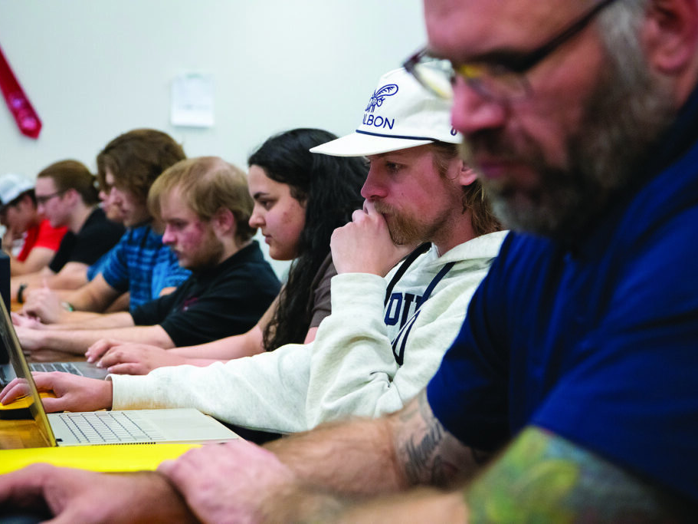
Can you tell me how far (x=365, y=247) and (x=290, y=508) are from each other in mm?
763

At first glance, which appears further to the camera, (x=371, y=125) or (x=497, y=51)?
(x=371, y=125)

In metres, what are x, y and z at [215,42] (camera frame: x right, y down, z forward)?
(-0.74, -1.22, 4.20)

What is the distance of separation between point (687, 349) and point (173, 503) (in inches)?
18.8

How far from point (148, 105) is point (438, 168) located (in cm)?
318

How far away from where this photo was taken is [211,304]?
2.22 meters

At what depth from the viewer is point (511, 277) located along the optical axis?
73cm

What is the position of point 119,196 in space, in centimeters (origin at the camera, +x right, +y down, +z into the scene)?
(-95, -27, 314)

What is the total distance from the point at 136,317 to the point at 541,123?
2204 mm

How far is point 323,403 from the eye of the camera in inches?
45.4

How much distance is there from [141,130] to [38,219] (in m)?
1.88

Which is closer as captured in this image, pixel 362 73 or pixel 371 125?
pixel 371 125

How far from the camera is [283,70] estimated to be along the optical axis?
4230mm

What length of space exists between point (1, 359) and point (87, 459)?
95 cm

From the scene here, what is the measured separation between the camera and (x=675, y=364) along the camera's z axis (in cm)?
44

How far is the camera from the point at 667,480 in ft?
1.39

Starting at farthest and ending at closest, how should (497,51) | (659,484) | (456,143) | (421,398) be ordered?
(456,143), (421,398), (497,51), (659,484)

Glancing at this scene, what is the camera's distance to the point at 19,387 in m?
1.21

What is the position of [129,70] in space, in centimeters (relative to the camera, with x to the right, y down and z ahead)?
(-120, -105, 416)

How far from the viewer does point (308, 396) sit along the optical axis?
120cm

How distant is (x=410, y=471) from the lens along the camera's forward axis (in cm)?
80

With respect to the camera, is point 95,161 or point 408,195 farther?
point 95,161

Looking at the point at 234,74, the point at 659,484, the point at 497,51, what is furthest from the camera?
the point at 234,74
